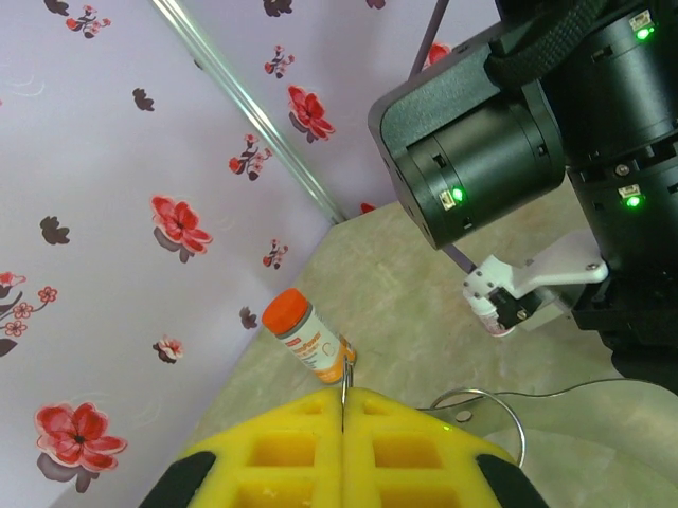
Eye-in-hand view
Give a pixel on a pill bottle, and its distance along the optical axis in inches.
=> column 308, row 337, 17.3 inches
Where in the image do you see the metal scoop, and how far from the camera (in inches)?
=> Not visible
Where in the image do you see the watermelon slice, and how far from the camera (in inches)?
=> No watermelon slice in view
